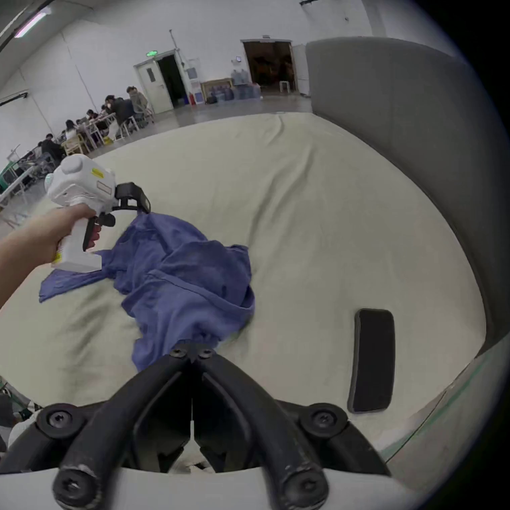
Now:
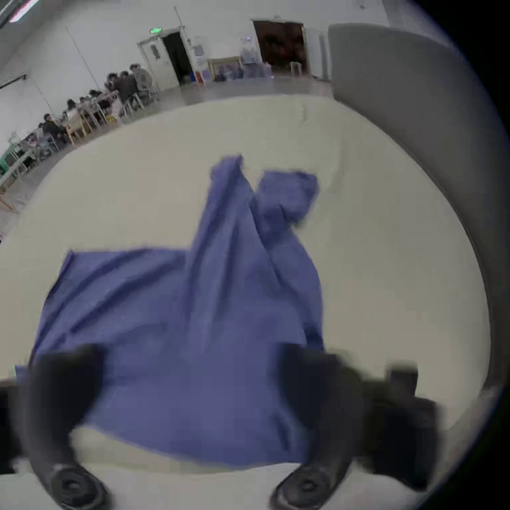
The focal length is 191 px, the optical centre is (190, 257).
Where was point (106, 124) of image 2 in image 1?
[103, 145]
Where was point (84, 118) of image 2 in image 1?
[82, 139]
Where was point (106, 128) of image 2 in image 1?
[103, 149]
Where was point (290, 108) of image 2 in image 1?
[268, 125]
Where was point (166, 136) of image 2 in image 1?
[157, 155]
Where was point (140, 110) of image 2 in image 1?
[136, 132]
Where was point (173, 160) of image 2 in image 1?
[162, 174]
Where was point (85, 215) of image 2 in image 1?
hidden
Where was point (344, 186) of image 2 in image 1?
[307, 183]
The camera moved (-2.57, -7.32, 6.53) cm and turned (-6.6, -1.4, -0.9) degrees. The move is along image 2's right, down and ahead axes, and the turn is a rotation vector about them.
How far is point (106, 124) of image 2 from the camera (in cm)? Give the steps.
Match in image 1: (103, 145)
Lens distortion: too large to triangulate
Estimated depth ≈ 394.6 cm
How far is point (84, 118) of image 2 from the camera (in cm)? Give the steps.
Match in image 1: (82, 139)
Lens distortion: too large to triangulate
Estimated depth ≈ 369.2 cm
